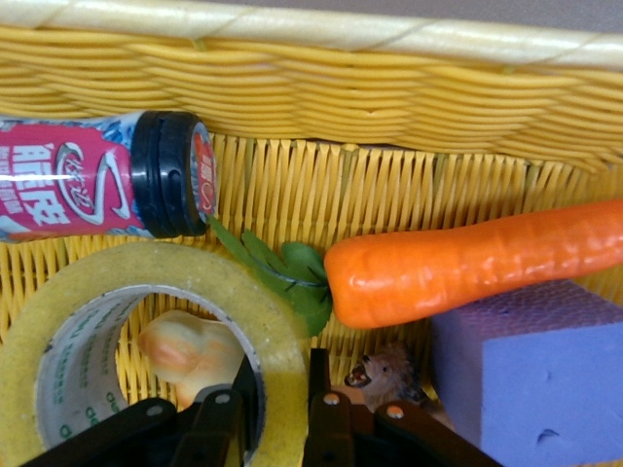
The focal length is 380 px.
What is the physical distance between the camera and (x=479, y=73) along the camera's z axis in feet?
0.358

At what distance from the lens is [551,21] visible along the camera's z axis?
0.157m

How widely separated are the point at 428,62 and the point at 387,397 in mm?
146

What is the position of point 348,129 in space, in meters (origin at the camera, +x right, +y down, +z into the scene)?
(0.014, -0.042, 0.151)

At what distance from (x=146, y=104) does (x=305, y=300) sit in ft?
0.327

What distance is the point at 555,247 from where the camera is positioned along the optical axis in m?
0.143

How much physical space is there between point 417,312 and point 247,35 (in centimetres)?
11.9

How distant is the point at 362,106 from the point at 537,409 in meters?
0.132

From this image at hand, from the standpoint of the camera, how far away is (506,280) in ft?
0.488

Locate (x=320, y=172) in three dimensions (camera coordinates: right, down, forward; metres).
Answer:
(0.003, -0.028, 0.171)

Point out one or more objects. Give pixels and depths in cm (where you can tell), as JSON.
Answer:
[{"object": "purple cube", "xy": [535, 376], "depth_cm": 13.9}, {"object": "carrot", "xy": [467, 268], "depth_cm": 14.9}, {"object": "tape", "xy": [128, 332]}]

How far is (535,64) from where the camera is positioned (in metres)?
0.104

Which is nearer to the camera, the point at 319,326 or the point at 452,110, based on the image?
the point at 452,110

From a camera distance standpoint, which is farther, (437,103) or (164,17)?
(437,103)

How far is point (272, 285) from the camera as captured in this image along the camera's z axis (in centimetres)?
15.5

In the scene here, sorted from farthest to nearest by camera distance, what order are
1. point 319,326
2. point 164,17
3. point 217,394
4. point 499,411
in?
1. point 319,326
2. point 499,411
3. point 217,394
4. point 164,17

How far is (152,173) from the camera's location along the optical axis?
0.126 m

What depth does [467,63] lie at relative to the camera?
0.107 meters
